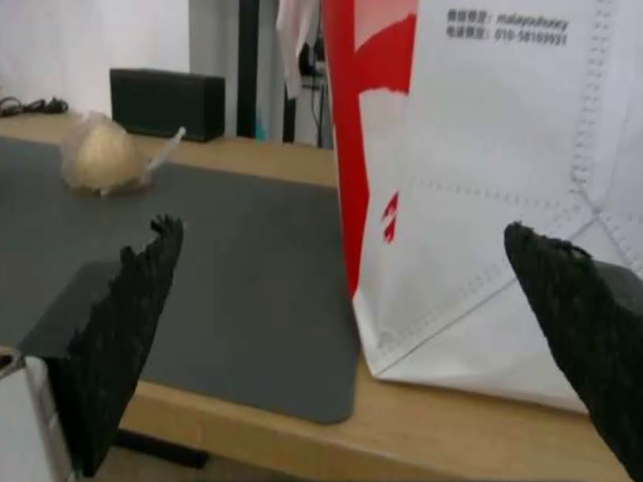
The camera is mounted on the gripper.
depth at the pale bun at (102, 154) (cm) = 45.6
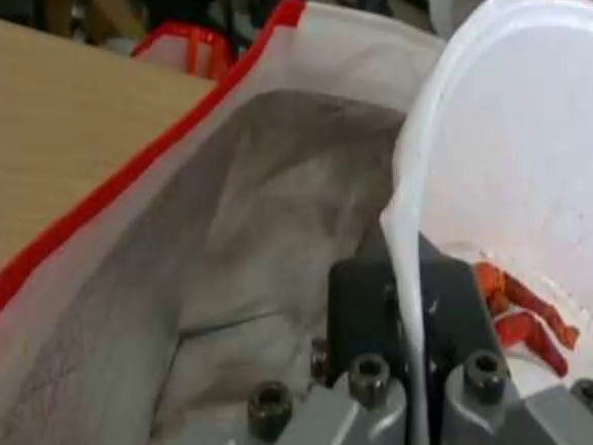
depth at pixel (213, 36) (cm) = 150.1
